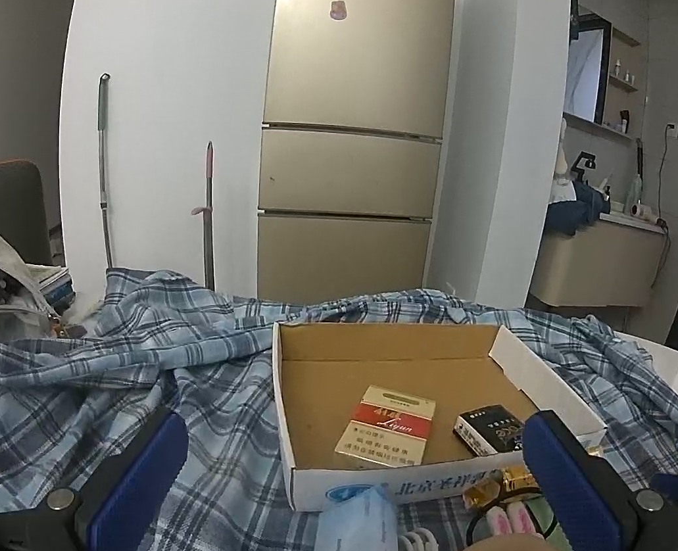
Tell me the distance between the surface at column 205, row 115 and the red-and-white cigarette pack at column 386, row 427. A rough figure will do. Answer in a sentence.
=> distance from the surface at column 205, row 115 to the red-and-white cigarette pack at column 386, row 427 is roughly 59 inches
Is the red-and-white cigarette pack at column 386, row 427 nearer the camera than the surface at column 152, row 157, or is it the reverse? Answer in a sentence.
=> The nearer to the camera, of the red-and-white cigarette pack at column 386, row 427 and the surface at column 152, row 157, is the red-and-white cigarette pack at column 386, row 427.
So how far is the dark pack at column 491, row 427 from the surface at column 477, row 187? A rough figure will do. Answer in a sentence.
=> The surface at column 477, row 187 lies at a distance from the dark pack at column 491, row 427 of about 51 inches.
Which has the lower depth value, the shallow cardboard box at column 514, row 361 or the plaid cloth at column 27, row 411? Answer in a sentence.
=> From the camera's viewpoint, the closer of the shallow cardboard box at column 514, row 361 and the plaid cloth at column 27, row 411 is the plaid cloth.
